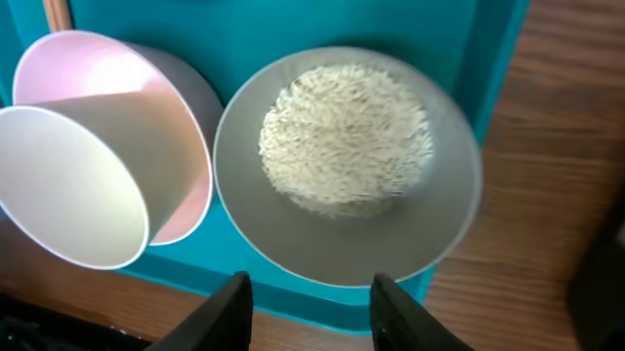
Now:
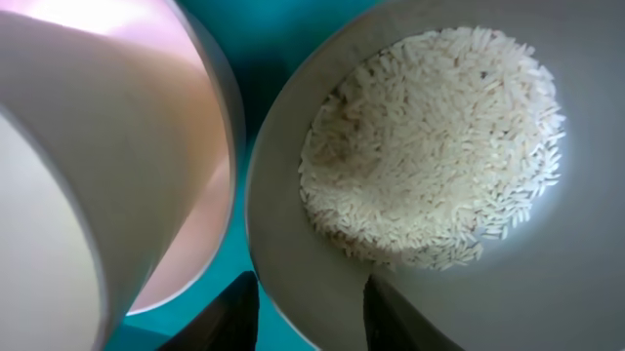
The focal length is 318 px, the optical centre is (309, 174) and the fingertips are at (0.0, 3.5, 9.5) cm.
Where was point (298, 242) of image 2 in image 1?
[265, 197]
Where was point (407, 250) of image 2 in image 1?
[339, 203]
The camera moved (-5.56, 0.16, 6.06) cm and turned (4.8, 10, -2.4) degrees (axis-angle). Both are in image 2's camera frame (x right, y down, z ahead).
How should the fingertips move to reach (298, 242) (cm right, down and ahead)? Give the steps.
Same point in image 1: (265, 197)
Lens distortion: small
Without the rotation = (265, 197) rotated by (-4.8, -10, 2.4) degrees = (204, 222)
Disparity in x = 204 - 298 = -94 px
Pixels from centre = 204 - 309 = -105 px
Depth = (focal length * move right - pixels from centre * move ahead) / disparity = (318 * (-5.56) - (-105) * 6.06) / (-94) = (-1768.08 - (-636.3)) / (-94) = -1131.78 / (-94) = 12.0 cm
Right of the camera = (x - centre x) * depth / focal length = (298 - 309) * 12.0 / 318 = -0.4 cm
Down from the camera = (y - centre y) * depth / focal length = (242 - 174) * 12.0 / 318 = 2.6 cm
From the fingertips = (right, down, depth) - fingertips = (-0.4, 2.6, 12.0) - (0.0, 3.5, 9.5) = (-0.4, -0.9, 2.5) cm
Between the fingers? no
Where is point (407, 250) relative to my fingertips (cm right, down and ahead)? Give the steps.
Same point in image 1: (339, 203)
Lens distortion: small
Without the rotation = (339, 203) rotated by (-4.8, -10, 2.4) degrees = (282, 230)
Disparity in x = 282 - 407 = -125 px
Pixels from centre = 282 - 309 = -27 px
Depth = (focal length * move right - pixels from centre * move ahead) / disparity = (318 * (-5.56) - (-27) * 6.06) / (-125) = (-1768.08 - (-163.62)) / (-125) = -1604.46 / (-125) = 12.8 cm
Right of the camera = (x - centre x) * depth / focal length = (407 - 309) * 12.8 / 318 = 3.9 cm
Down from the camera = (y - centre y) * depth / focal length = (250 - 174) * 12.8 / 318 = 3.1 cm
From the fingertips = (right, down, depth) - fingertips = (3.9, 3.1, 12.8) - (0.0, 3.5, 9.5) = (3.9, -0.4, 3.3) cm
Between the fingers? no
